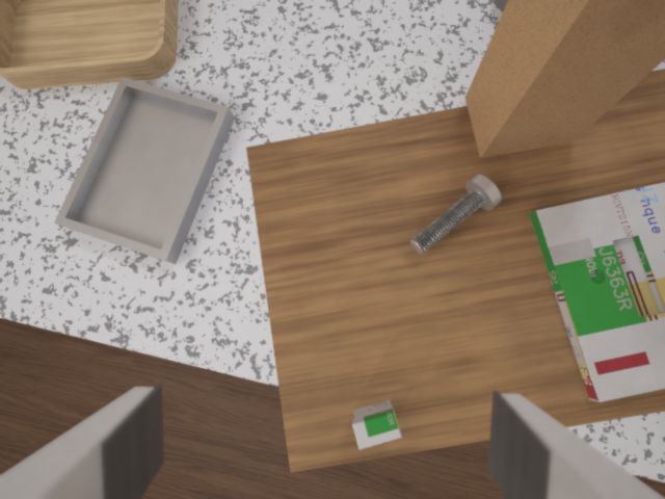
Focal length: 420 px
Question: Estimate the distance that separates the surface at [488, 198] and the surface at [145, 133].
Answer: approx. 314 millimeters

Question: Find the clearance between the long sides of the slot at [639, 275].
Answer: approx. 21 millimeters

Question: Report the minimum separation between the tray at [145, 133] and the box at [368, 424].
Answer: approx. 198 millimeters

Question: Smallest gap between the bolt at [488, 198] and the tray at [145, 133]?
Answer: approx. 190 millimeters

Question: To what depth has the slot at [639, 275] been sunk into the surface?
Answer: approx. 8 millimeters

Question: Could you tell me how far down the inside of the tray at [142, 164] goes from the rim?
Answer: approx. 12 millimeters

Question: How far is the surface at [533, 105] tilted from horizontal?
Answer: approx. 90°

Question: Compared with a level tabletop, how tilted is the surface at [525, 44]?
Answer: approx. 90°

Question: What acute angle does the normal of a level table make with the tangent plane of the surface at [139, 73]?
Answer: approx. 0°

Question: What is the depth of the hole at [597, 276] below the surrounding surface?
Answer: approx. 4 millimeters

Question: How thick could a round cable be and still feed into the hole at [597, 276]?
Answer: approx. 12 millimeters

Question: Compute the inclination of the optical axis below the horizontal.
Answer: approx. 78°

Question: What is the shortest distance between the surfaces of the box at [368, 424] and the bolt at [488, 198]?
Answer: approx. 120 millimeters

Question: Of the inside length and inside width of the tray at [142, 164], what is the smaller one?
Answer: approx. 94 millimeters

